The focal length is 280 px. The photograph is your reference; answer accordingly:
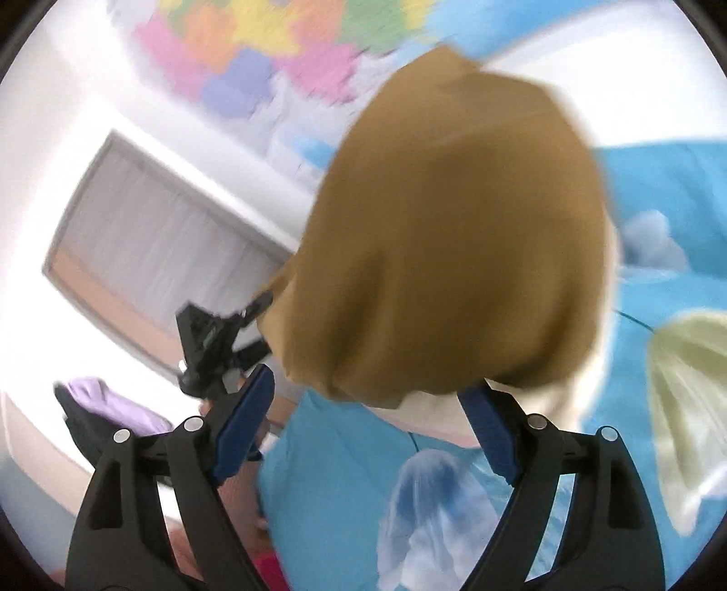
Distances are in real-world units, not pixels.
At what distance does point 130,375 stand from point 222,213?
91.1cm

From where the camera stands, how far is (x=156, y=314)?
107.5cm

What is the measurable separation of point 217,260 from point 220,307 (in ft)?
0.744

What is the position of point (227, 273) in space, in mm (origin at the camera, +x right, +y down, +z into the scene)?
(-656, -101, 1233)

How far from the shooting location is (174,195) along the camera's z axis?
3.418 ft

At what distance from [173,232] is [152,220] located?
0.435 feet

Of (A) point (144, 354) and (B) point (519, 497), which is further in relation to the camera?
(A) point (144, 354)

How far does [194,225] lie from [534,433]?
1405 millimetres

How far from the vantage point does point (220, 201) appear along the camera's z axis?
1.136 meters

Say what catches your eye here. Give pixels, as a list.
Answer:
- blue printed sheet (336, 482)

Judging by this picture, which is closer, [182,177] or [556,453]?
[556,453]

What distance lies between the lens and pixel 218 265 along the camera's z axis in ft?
3.963

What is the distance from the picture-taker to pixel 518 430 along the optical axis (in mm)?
67

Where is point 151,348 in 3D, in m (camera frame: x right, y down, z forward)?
(-1.007, 0.254, 1.034)

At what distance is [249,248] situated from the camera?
1257 mm

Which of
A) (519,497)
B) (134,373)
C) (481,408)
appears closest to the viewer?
(519,497)

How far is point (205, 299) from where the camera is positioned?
118.9 centimetres

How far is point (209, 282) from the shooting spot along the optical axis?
3.934 ft
